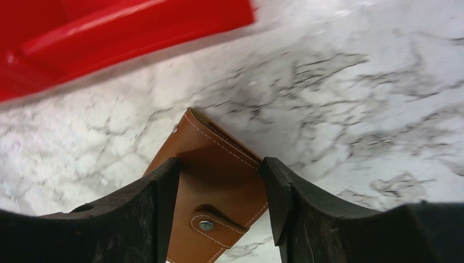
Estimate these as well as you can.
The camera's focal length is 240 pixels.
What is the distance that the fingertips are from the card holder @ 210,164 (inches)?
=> 0.4 in in a straight line.
